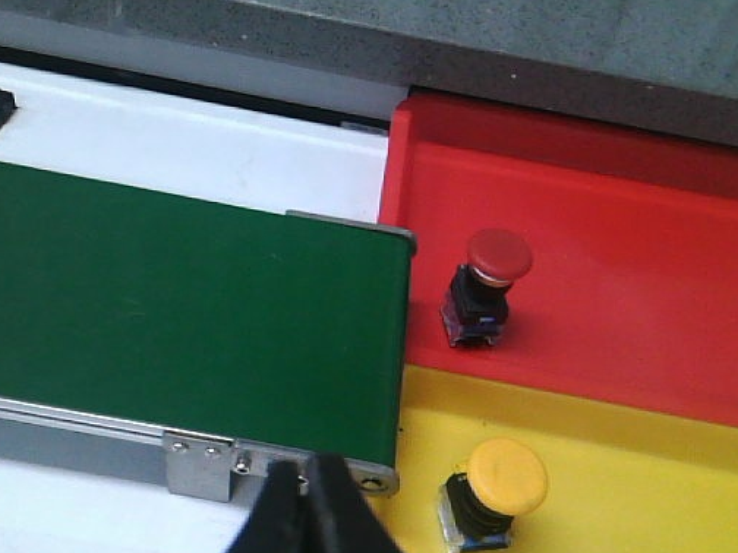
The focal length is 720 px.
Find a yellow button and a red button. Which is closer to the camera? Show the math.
Yellow button: pixel (505, 473), depth ≈ 33.6 cm
Red button: pixel (500, 253), depth ≈ 40.9 cm
Depths: 33.6 < 40.9
Closer to the camera: yellow button
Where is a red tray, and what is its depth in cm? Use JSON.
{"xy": [646, 302], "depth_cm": 50.0}
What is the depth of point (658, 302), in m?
0.502
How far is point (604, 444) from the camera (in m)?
0.428
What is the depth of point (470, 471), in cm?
33.6
